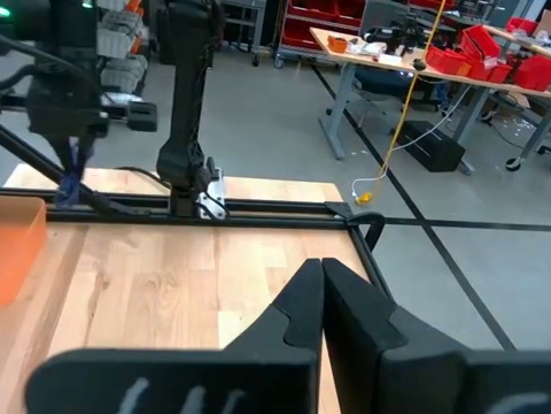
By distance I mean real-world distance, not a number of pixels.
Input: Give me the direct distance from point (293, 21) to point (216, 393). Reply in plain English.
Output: 445cm or so.
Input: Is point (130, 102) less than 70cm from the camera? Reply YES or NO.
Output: YES
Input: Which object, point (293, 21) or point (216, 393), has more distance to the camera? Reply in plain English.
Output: That would be point (293, 21).
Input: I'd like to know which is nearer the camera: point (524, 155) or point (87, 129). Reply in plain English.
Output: Point (87, 129).
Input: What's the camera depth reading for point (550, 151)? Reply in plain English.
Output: It's 360cm away.
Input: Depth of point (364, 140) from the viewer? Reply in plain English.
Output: The depth is 315cm.
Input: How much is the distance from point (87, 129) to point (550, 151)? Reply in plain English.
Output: About 437cm.
